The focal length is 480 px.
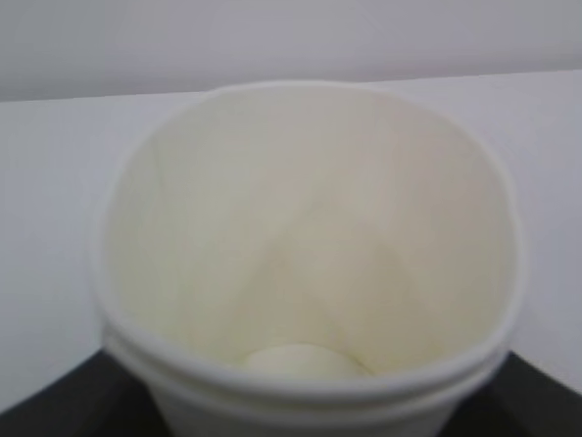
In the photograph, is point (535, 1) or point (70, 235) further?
point (535, 1)

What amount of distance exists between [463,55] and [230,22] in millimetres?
173

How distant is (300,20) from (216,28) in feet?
0.184

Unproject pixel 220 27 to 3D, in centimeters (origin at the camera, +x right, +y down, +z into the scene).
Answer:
(-4.6, -12.5, 31.2)

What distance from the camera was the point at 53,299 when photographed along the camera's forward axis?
0.163 meters

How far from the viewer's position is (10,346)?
14.8 cm

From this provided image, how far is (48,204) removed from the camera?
20.6cm

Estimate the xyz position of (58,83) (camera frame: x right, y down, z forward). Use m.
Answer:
(-0.154, -0.089, 0.319)

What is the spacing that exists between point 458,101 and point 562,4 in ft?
0.441

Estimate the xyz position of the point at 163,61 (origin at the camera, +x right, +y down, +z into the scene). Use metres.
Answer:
(-0.086, -0.105, 0.321)

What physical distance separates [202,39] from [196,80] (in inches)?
1.15

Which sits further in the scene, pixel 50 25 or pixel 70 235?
pixel 50 25

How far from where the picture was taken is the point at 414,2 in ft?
1.058

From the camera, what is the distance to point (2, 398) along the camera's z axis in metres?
0.134

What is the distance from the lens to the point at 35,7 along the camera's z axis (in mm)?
288

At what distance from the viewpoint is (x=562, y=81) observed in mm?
315

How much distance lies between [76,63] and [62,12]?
1.27 inches

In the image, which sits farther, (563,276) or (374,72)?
(374,72)

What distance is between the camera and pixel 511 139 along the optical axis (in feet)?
0.824

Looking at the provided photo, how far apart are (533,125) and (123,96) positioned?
23.8 cm

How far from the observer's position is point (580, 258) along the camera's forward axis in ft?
0.586
